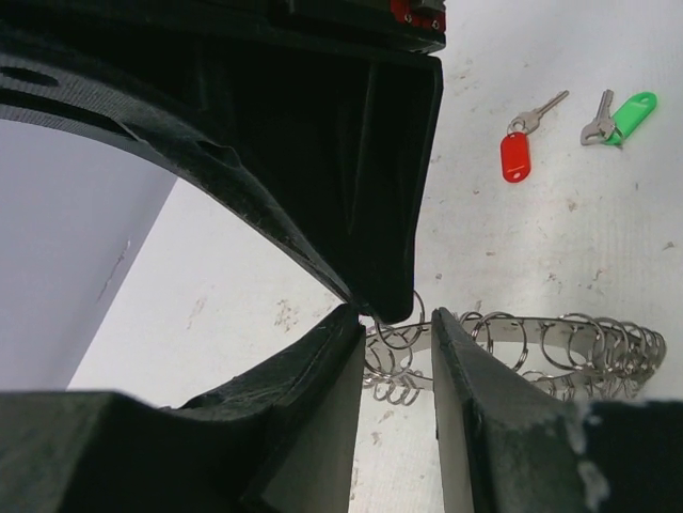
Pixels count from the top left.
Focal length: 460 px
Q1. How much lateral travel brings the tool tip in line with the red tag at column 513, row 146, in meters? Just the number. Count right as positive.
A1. 0.086

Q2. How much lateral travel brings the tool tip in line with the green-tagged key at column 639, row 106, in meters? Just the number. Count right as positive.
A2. 0.166

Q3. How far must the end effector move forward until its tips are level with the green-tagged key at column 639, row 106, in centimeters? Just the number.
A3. 21.2

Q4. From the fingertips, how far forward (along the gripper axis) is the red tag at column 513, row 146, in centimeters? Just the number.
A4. 22.5

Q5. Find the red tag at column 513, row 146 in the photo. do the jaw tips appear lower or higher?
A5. lower

